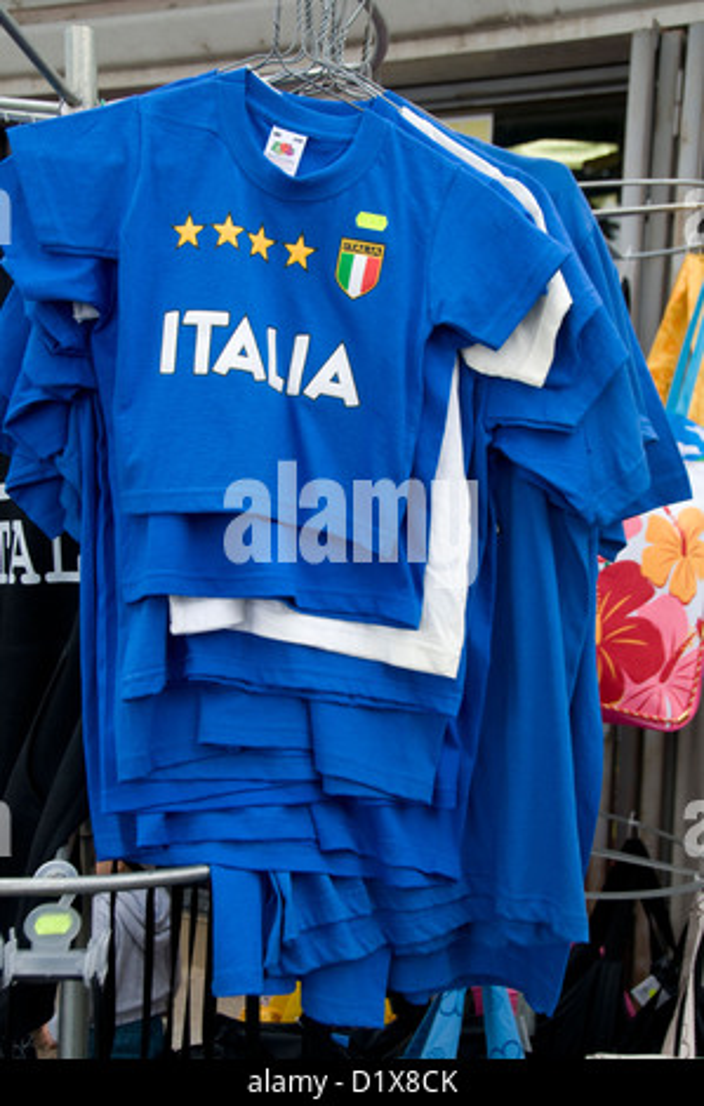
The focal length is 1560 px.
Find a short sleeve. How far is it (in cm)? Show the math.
Location: (488, 262)
Opposite edges: (476, 175), (493, 347)
Apparent span = √((493 − 476)² + (347 − 175)²) = 173 px
True span ≈ 15.5 cm
Distance from the camera = focal length × true span ÷ apparent span = 1560 × 15.5 ÷ 173 = 139.8 cm
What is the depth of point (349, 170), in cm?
142.0
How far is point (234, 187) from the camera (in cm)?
141.0
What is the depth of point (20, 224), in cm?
139.9
